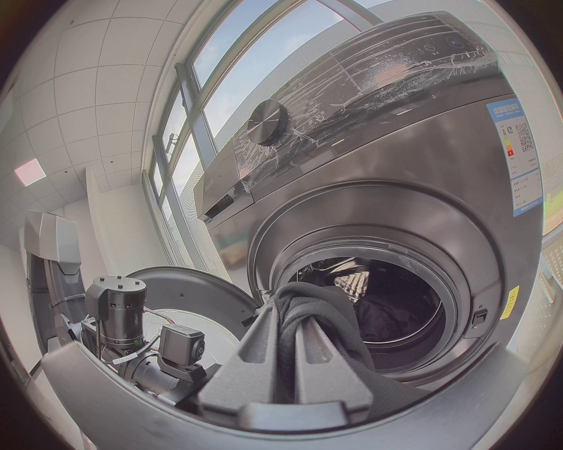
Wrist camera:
> Taking 60 centimetres as the threshold, is the surface at [260, 213] beyond it from the camera? Yes or no?
No.
> Please verify whether the lens is less than 24 centimetres from the surface at [406, 244]. Yes or no?
Yes.
> The surface at [373, 97] nearer to the lens than the surface at [173, 273]? Yes or no?
Yes.
> Can you measure the surface at [260, 213] to the surface at [373, 97]?
20.5 centimetres.
> What's the straight distance from the surface at [185, 310] over to the surface at [173, 273]?
7.9 centimetres.
> Judging by depth only, is the surface at [284, 93] nearer to the viewer than the surface at [185, 310]? Yes or no?
Yes.
> Estimate how far from the lens the surface at [181, 125] is.
151.7 centimetres.
